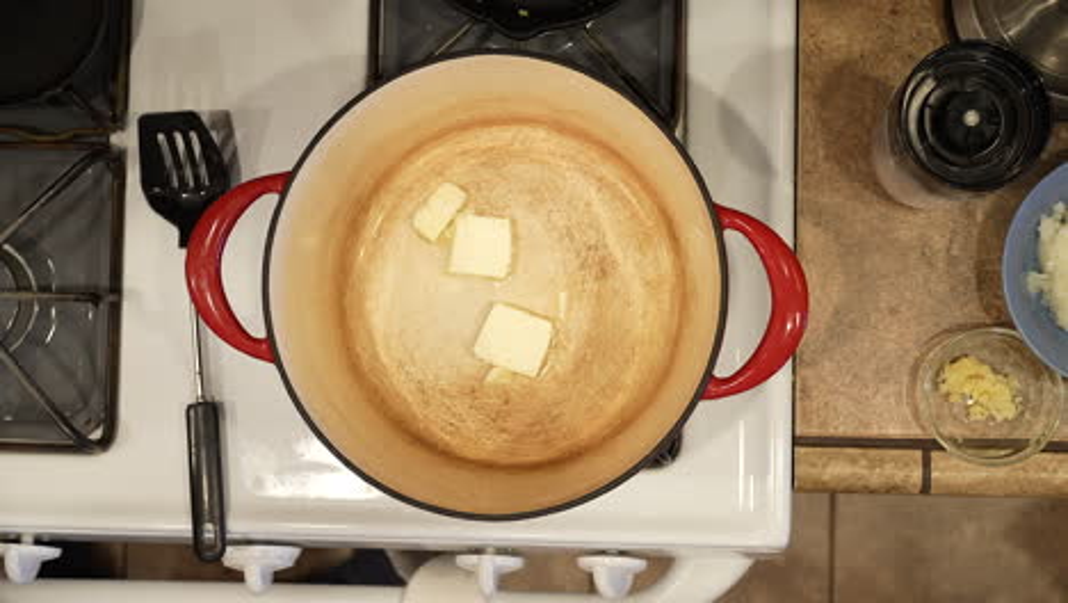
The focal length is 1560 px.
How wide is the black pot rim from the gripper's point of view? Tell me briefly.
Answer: Close to 264 mm.
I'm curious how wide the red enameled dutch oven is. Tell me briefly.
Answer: I'd say 388 mm.
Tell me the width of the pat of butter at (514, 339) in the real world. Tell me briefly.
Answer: Around 36 mm across.
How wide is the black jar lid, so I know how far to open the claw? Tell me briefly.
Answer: Approximately 96 mm.
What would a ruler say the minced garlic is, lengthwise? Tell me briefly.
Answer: 56 mm or so.
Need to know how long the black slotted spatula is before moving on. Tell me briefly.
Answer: Around 280 mm long.
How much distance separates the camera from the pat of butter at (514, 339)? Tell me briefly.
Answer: I'd estimate 976 mm.
